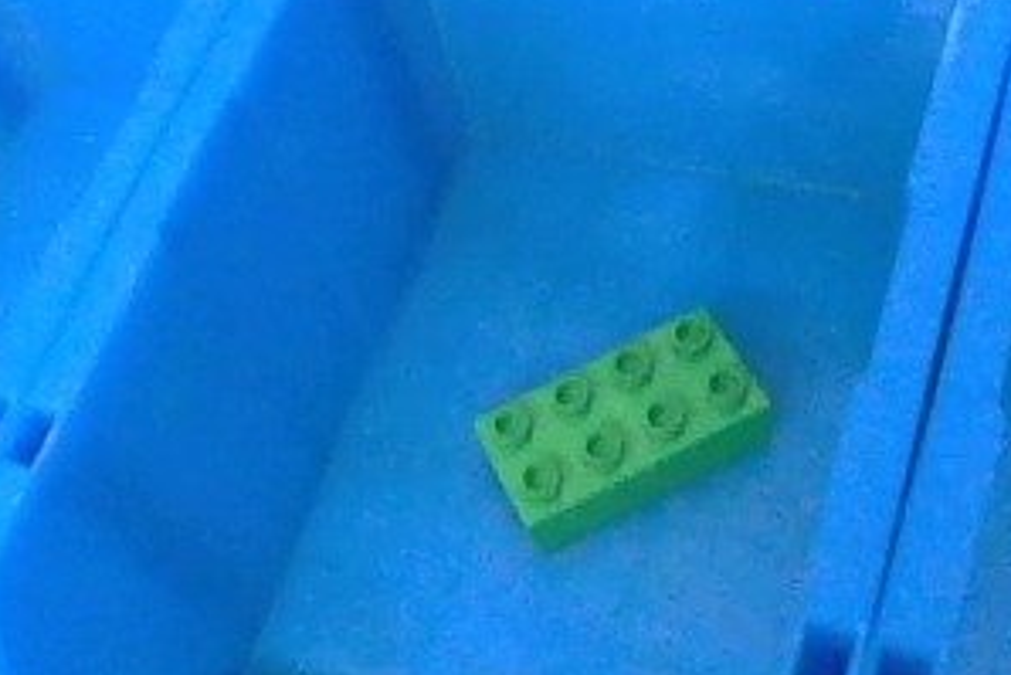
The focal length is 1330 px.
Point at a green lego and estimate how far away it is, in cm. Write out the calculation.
Location: (666, 405)
Edges: (506, 488), (743, 370)
Size in the image = √((743 - 506)² + (488 - 370)²) = 265 px
Actual size ≈ 6.2 cm
Distance = focal length × actual size / size in the image = 1330 × 6.2 / 265 = 31.1 cm
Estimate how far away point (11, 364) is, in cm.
25.1
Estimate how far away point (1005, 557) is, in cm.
29.3
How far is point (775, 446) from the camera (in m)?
0.321
